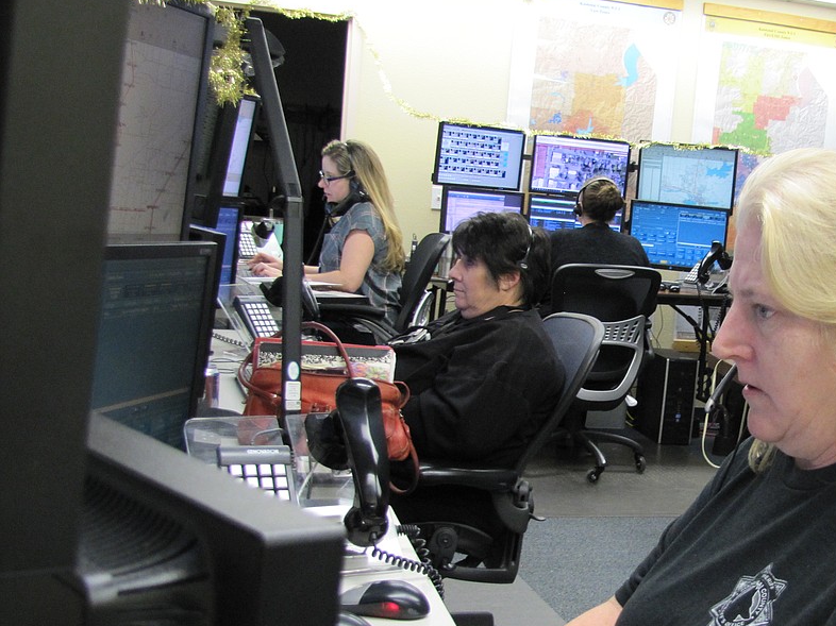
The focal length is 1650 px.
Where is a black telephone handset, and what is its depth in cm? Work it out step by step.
Location: (365, 460)
Edges: (358, 378), (371, 544)
Apparent size = √((371 - 358)² + (544 - 378)²) = 167 px
Actual size ≈ 22.6 cm
Depth = focal length × actual size / apparent size = 1650 × 22.6 / 167 = 223.3 cm
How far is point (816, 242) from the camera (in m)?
1.808
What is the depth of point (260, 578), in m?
1.233
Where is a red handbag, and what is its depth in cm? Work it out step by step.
Location: (324, 382)
Edges: (244, 359), (403, 404)
Apparent size = √((403 - 244)² + (404 - 359)²) = 165 px
Actual size ≈ 27.7 cm
Depth = focal length × actual size / apparent size = 1650 × 27.7 / 165 = 277.0 cm
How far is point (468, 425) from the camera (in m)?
3.111
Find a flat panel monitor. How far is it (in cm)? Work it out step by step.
Location: (161, 122)
Edges: (144, 239), (173, 3)
Apparent size = √((173 - 144)² + (239 - 3)²) = 238 px
Actual size ≈ 35.1 cm
Depth = focal length × actual size / apparent size = 1650 × 35.1 / 238 = 243.3 cm
